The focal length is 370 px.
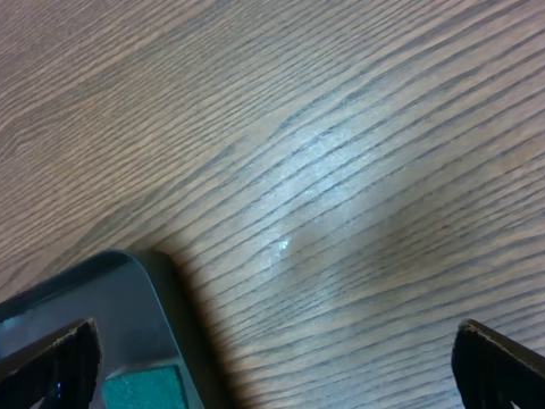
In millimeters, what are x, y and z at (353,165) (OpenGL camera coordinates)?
(48, 23, -218)

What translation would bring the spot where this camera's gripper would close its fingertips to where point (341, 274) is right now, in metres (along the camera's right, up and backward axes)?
(0.041, -0.008, -0.128)

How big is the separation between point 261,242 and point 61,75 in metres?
0.188

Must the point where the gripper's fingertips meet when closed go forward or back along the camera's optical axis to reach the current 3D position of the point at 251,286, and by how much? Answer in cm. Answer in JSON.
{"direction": "forward", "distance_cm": 14.2}

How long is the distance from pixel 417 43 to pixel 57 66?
24.4 cm

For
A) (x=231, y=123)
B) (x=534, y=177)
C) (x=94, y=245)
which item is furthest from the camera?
(x=94, y=245)

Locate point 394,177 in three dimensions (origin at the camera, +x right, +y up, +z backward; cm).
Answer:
(7.1, 1.6, -21.3)

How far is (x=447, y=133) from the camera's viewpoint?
20.5 cm

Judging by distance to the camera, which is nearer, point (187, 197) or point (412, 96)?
point (412, 96)

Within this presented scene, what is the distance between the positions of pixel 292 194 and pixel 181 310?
0.100 metres

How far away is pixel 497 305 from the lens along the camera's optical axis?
203 millimetres

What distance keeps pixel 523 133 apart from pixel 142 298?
0.254 m

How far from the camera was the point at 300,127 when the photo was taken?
224 mm

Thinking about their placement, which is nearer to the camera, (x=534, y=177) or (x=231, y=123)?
(x=534, y=177)

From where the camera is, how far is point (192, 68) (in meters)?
0.239

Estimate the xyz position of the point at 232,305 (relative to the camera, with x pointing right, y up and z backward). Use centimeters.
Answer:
(-2.6, -6.5, -24.1)

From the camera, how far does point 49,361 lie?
2.96 inches

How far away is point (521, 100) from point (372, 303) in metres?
0.139

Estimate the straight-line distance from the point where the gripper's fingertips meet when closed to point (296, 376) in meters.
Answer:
0.157

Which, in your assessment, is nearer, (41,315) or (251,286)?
(251,286)

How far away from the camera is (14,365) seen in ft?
0.221

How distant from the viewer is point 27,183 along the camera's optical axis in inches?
10.83

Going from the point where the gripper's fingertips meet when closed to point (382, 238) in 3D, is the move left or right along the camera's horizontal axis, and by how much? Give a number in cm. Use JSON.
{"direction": "right", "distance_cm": 6.4}

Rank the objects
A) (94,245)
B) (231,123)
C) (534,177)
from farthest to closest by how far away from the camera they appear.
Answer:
(94,245) > (231,123) > (534,177)

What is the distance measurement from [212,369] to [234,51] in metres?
0.204

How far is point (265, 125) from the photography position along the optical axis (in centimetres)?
23.0

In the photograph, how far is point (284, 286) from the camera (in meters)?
0.232
